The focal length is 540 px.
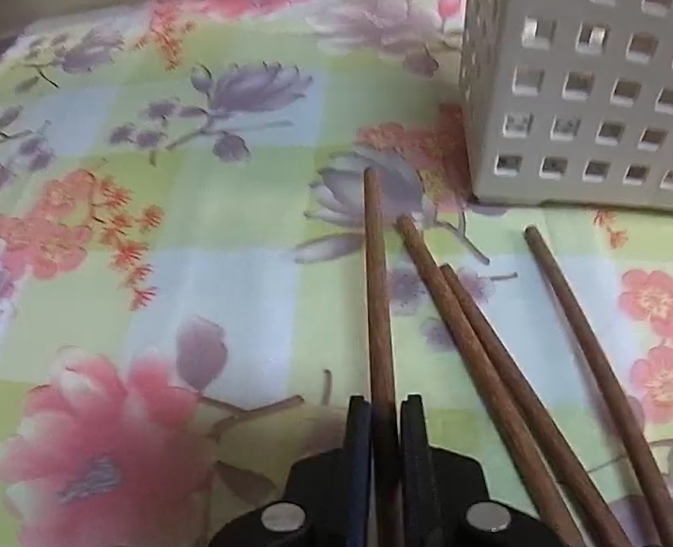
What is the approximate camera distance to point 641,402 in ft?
0.483

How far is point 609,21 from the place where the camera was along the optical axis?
0.129 meters

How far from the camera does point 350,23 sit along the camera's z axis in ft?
0.947

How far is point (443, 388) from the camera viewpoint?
0.513 ft

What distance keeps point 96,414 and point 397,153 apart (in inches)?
6.03

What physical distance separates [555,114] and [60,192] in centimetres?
20.7

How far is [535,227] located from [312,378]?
0.323 feet

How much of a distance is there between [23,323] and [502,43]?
0.192 meters

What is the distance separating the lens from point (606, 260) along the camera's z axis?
0.181 metres

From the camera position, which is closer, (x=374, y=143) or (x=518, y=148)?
(x=518, y=148)

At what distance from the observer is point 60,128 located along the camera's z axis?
0.825 ft

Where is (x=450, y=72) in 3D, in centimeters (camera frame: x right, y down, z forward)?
(5.6, -10.2, 25.5)

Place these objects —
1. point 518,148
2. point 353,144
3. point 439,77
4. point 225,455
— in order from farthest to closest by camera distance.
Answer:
1. point 439,77
2. point 353,144
3. point 518,148
4. point 225,455

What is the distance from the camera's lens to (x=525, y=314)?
170 mm

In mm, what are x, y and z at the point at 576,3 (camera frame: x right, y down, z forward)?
(66, -76, 126)

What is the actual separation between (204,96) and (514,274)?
6.81 inches

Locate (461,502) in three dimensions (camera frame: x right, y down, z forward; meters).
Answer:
(0.021, 0.039, 0.085)

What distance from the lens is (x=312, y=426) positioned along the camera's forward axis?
0.152 meters

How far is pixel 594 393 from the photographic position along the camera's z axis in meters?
0.151

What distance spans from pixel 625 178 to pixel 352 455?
151 mm

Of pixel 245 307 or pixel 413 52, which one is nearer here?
pixel 245 307

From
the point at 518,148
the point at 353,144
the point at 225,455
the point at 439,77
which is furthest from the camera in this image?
the point at 439,77

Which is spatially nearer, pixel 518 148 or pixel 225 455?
pixel 225 455
